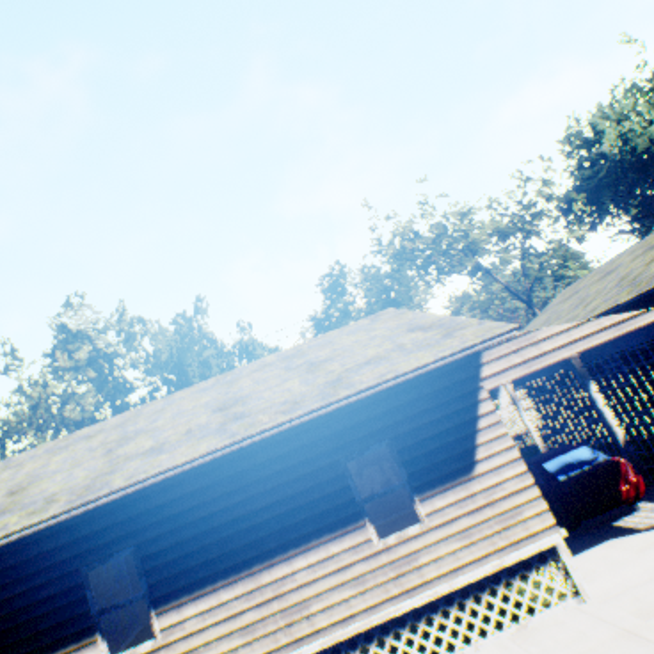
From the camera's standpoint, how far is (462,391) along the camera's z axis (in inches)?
458

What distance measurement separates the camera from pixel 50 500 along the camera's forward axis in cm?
995

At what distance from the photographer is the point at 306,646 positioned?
10297 mm

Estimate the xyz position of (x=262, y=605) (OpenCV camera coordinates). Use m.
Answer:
(-1.21, 4.72, 10.40)

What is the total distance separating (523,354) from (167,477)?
23.4ft

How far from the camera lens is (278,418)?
10.1 m

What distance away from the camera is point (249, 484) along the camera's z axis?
10.8 metres

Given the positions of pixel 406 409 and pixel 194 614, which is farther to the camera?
pixel 406 409

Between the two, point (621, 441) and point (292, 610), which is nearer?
point (292, 610)

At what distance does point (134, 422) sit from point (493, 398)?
5771 centimetres

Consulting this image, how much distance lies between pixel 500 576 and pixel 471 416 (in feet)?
8.80

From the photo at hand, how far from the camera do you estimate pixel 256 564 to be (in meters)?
10.5

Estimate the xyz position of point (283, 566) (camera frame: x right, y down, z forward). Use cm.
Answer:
(-86, 413, 1058)

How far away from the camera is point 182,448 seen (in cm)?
1029

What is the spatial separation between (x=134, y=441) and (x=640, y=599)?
9.28 metres

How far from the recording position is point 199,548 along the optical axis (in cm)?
1048

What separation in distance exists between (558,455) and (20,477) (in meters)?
13.2

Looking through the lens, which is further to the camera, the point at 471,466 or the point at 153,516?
the point at 471,466

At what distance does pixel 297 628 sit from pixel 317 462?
2670 millimetres

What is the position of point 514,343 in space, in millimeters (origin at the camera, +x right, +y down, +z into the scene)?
(3583, 255, 11959)

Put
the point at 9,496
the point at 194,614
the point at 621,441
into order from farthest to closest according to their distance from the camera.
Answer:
the point at 621,441 → the point at 9,496 → the point at 194,614

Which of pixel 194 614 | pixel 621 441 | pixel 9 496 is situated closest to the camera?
pixel 194 614

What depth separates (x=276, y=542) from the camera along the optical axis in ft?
34.9
